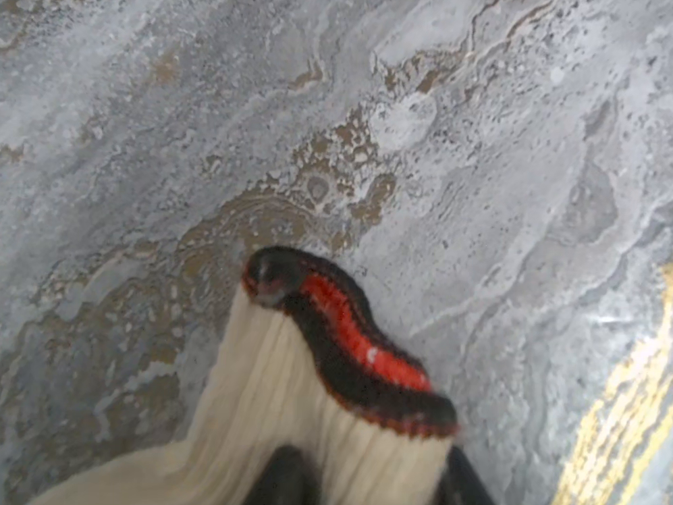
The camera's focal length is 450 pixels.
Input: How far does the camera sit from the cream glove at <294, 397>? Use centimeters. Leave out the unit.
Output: 9.1
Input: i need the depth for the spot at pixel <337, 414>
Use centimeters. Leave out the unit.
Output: 8.2
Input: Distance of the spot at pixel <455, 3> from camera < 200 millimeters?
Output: Yes.
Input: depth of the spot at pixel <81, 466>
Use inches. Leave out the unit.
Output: 4.5
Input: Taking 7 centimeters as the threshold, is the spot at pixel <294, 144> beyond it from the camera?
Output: Yes.
